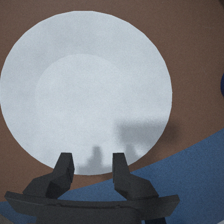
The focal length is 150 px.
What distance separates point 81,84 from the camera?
0.596 feet

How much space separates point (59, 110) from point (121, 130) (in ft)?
0.294

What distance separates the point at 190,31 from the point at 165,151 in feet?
0.618

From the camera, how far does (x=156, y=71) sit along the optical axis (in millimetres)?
169

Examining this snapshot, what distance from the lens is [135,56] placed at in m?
0.163

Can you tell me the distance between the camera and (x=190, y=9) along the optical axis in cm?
15.0

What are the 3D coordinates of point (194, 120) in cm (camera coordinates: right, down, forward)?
(13.1, 1.3, 22.0)

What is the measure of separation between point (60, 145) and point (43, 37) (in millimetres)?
150

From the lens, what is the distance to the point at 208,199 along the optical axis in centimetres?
173.7

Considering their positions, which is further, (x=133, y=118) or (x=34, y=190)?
(x=133, y=118)

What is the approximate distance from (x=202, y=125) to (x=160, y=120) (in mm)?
95

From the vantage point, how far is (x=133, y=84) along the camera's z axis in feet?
0.606

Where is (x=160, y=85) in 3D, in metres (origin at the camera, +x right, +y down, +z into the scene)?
(0.058, -0.032, 0.176)

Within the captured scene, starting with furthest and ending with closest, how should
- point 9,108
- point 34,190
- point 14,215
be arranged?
point 14,215, point 9,108, point 34,190

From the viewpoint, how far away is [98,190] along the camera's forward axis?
137.0cm

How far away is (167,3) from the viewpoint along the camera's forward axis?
0.483ft
